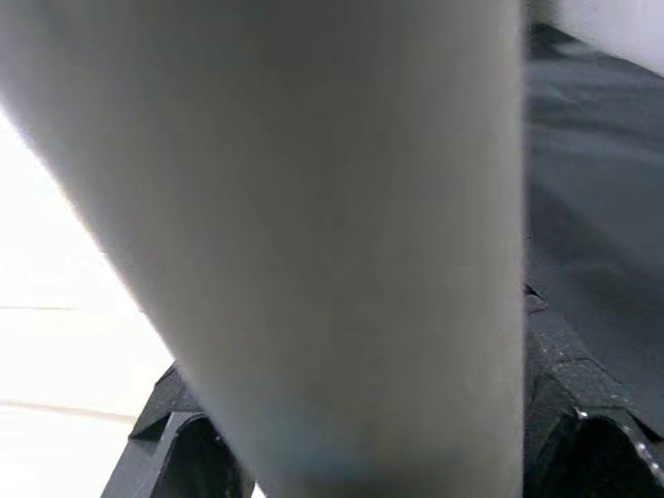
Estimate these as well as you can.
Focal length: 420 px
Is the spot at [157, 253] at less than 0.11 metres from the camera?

Yes

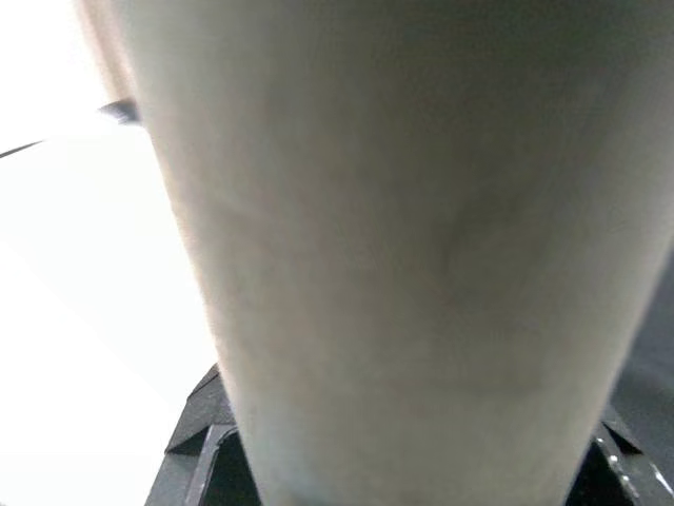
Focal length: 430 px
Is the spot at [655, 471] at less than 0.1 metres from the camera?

Yes

